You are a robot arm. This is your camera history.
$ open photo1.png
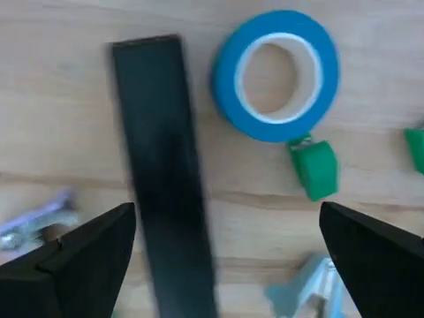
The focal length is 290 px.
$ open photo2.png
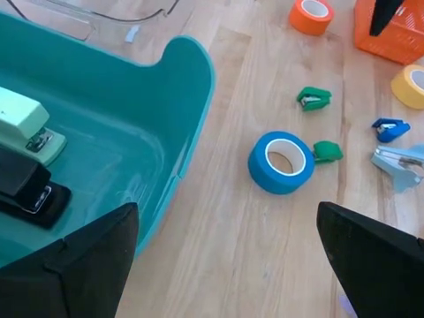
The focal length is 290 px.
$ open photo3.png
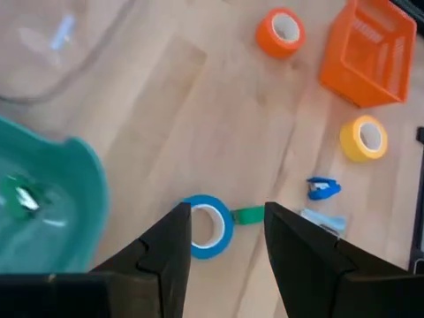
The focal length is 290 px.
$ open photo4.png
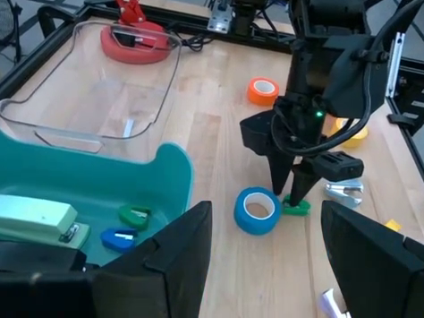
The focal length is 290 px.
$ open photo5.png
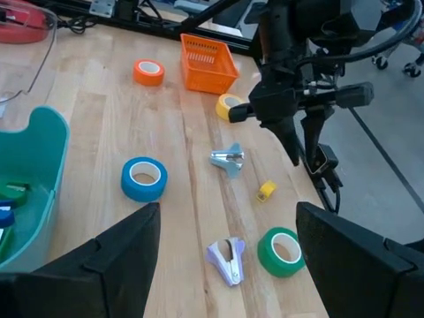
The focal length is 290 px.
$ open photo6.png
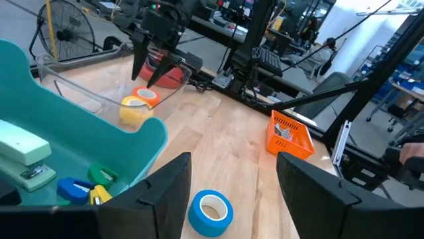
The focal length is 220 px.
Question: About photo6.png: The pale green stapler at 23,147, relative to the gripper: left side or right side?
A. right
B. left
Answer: B.

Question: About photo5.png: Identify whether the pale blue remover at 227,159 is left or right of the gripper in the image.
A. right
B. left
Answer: A.

